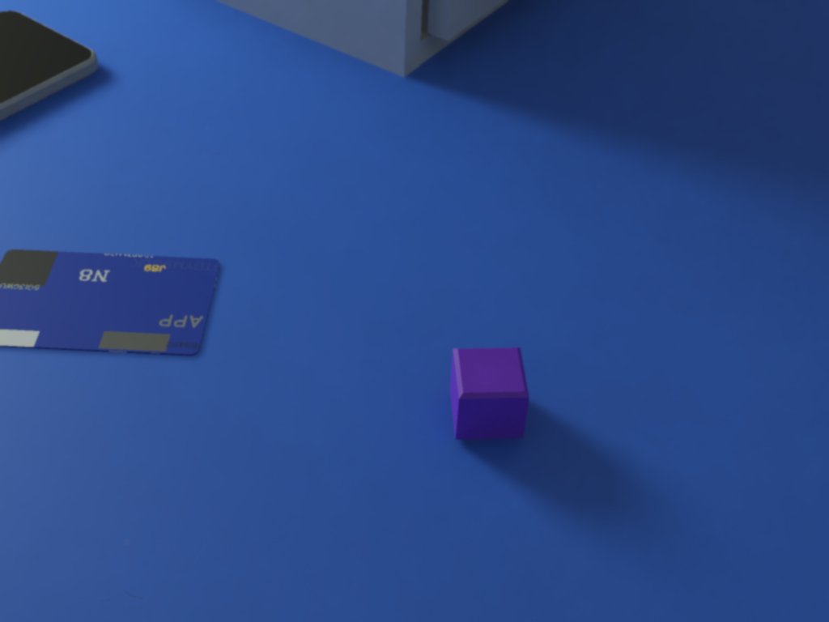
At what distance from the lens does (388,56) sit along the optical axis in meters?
0.567

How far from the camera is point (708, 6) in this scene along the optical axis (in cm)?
63.0

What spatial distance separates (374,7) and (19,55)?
172 millimetres

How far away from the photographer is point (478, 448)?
0.397m

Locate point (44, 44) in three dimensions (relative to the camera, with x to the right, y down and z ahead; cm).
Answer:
(-18.0, -13.0, 56.5)

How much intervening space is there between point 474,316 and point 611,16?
25.0 cm

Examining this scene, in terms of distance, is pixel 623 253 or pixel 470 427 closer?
pixel 470 427

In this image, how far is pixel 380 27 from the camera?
560mm

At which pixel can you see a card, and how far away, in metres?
(104,301), 0.444 metres

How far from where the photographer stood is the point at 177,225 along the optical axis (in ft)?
1.574

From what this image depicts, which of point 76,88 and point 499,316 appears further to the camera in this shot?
point 76,88

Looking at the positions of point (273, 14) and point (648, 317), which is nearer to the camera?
point (648, 317)

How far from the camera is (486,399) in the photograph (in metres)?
0.385

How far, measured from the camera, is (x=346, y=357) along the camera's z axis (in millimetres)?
427

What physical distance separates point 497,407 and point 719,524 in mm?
81

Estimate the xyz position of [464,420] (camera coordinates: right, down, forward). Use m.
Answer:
(0.017, 0.037, 0.391)

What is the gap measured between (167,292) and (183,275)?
0.037 feet

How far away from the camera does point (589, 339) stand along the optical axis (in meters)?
0.438
